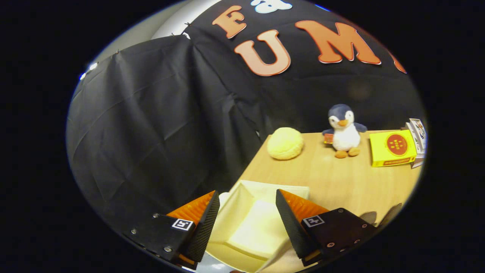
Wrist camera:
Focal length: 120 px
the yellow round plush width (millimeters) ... 157
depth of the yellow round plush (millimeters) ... 496
